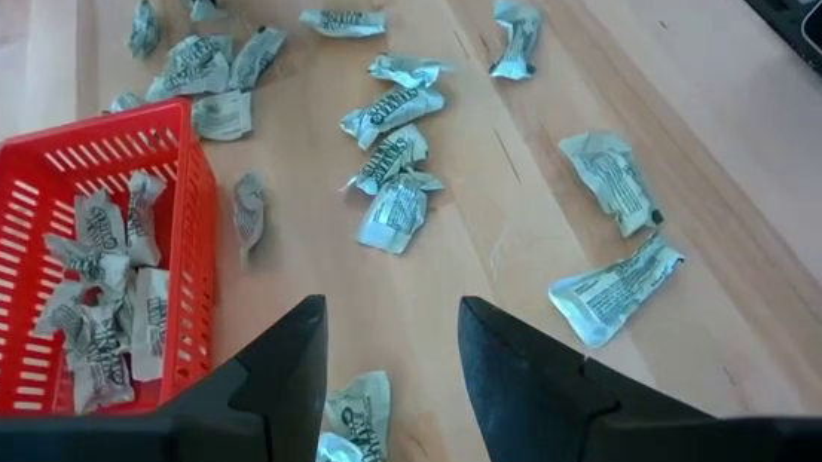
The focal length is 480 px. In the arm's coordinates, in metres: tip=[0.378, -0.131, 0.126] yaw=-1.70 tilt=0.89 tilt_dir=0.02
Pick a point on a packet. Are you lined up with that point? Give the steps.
Packet: at (354, 437)
Where the gripper would land if lowered vertically: (424, 410)
Gap right in the picture ≈ -0.029 m
Gap up in the picture ≈ -0.011 m
Picture right, in the arm's axes = (cos(yaw), sin(yaw)) = (cos(-1.70), sin(-1.70)) = (-0.129, -0.992)
Picture up, in the arm's axes = (-sin(yaw), cos(yaw)) = (0.992, -0.129)
Move = gap right * picture right + gap up * picture up = -0.029 * (-0.129, -0.992) + (-0.011) * (0.992, -0.129) = (-0.007, 0.030) m
New position = tip + move = (0.378, -0.131) + (-0.007, 0.030) = (0.371, -0.101) m
Distance to move = sqrt((-0.007)^2 + 0.030^2) = 0.031 m
Lined up (within 0.02 m)? 0.031 >= 0.02, so no
